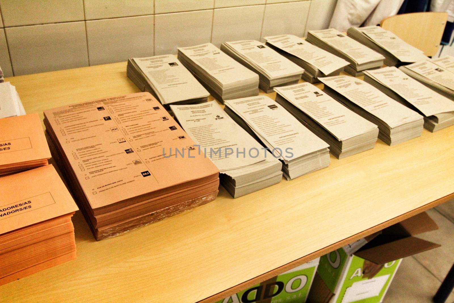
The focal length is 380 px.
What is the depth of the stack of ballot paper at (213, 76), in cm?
129.5
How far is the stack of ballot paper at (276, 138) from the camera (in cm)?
106.3
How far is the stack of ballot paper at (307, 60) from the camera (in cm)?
149.9
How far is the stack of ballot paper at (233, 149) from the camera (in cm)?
97.3
